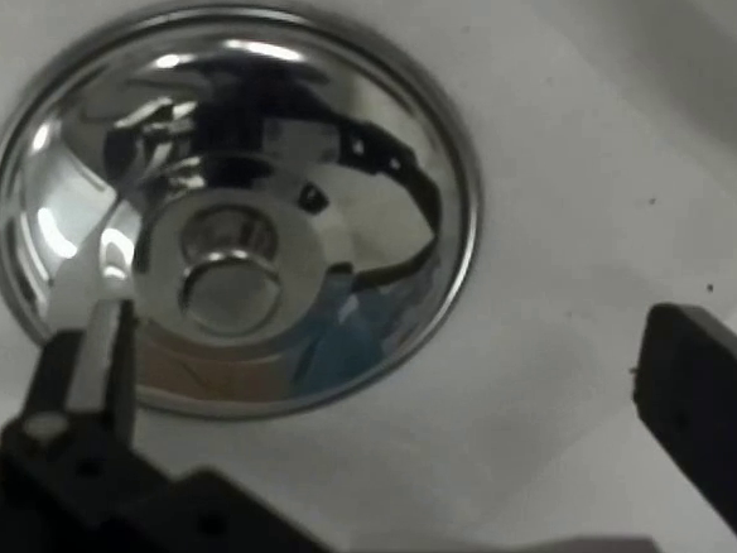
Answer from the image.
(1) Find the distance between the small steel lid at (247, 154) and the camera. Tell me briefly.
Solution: About 0.160 metres from the camera.
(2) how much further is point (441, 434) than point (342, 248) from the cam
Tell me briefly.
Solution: Estimated 0.041 metres.
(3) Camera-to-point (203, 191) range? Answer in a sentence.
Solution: I'd say 0.162 metres.
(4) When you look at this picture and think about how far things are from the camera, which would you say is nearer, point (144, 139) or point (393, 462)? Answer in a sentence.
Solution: Point (144, 139) is nearer the lens.
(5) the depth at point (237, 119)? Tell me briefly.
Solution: 0.157 metres.
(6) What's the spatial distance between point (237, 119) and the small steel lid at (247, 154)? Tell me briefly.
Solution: roughly 0.007 metres
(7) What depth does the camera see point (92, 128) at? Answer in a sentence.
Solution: The depth is 0.158 metres.
